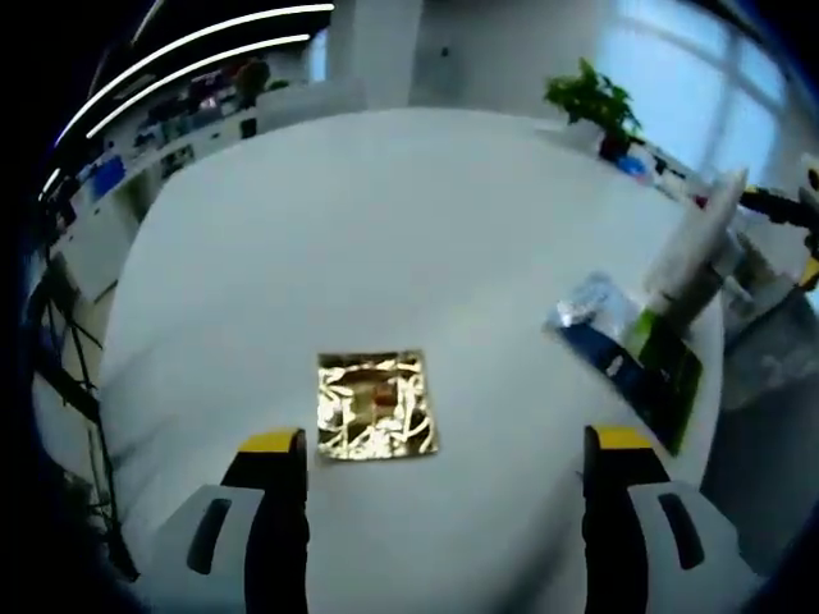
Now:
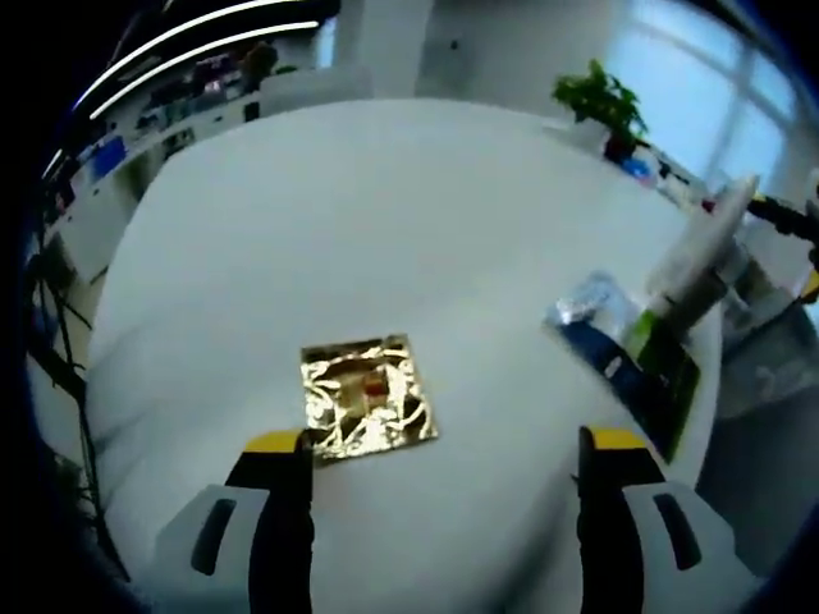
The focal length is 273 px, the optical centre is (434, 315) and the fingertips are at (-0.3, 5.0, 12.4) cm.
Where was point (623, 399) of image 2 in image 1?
[626, 396]
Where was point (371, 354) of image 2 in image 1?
[385, 366]
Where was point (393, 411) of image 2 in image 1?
[399, 422]
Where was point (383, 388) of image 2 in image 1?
[392, 399]
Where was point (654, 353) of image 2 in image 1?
[655, 350]
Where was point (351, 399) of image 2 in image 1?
[360, 407]
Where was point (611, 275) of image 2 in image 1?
[608, 275]
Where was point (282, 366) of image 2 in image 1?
[295, 375]
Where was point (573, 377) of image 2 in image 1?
[576, 379]
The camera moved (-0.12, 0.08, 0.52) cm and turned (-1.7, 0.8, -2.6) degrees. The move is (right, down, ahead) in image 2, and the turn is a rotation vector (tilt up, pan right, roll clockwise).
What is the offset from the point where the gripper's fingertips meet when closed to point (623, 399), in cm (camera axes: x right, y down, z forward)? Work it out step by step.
In image 1: (626, 396)
Lens distortion: too large to triangulate
Depth ≈ 14.7 cm
Right of the camera ≈ 13.0 cm
Down from the camera ≈ 5.8 cm
Offset = (right, down, depth) - fingertips = (13.0, 5.8, 14.7) - (-0.3, 5.0, 12.4) = (13.3, 0.8, 2.3) cm
Between the fingers? no
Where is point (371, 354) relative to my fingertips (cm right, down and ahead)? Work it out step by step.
In image 1: (385, 366)
Lens distortion: small
Without the rotation = (385, 366) rotated by (1.7, -0.8, 2.6) degrees = (379, 355)
Disparity in x = 379 - 371 = 8 px, too small to triangulate
Depth ≈ 14.8 cm
Right of the camera = (x - centre x) * depth / focal length = (371 - 434) * 14.8 / 273 = -3.4 cm
Down from the camera = (y - centre y) * depth / focal length = (354 - 315) * 14.8 / 273 = 2.1 cm
Offset = (right, down, depth) - fingertips = (-3.4, 2.1, 14.8) - (-0.3, 5.0, 12.4) = (-3.1, -2.9, 2.4) cm
Between the fingers? no
